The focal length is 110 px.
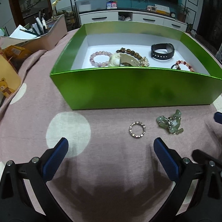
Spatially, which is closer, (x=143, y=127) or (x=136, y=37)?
(x=143, y=127)

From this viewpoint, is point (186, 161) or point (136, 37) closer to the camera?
point (186, 161)

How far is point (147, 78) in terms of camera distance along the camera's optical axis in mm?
100

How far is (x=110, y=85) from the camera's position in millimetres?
110

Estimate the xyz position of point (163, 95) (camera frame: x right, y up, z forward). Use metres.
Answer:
(0.069, 0.020, 0.126)

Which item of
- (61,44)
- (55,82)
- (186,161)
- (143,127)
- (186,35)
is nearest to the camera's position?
(186,161)

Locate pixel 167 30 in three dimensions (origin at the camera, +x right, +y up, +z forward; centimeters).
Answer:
(15.5, 21.6, 19.4)

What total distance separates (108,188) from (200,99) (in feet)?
0.643

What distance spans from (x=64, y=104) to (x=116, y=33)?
217 millimetres

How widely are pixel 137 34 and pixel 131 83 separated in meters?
0.210

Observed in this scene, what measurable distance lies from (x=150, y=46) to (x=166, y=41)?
0.177ft

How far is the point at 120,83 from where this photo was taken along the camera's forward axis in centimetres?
10.7

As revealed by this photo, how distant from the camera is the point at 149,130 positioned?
136mm

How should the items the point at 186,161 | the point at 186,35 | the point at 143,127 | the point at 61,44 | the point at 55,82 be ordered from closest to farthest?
the point at 186,161, the point at 55,82, the point at 143,127, the point at 186,35, the point at 61,44

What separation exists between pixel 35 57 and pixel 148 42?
0.344 meters

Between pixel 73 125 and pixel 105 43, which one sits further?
pixel 105 43

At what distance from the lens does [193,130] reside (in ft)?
0.426

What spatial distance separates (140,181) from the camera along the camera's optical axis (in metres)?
0.105

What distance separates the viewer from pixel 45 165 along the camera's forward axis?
62 millimetres

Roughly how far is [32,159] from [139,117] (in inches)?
5.45

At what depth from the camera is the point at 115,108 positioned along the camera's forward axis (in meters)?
0.152

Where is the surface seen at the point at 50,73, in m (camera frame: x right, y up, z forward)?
(-0.064, 0.040, 0.094)

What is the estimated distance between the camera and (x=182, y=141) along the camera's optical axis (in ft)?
0.407
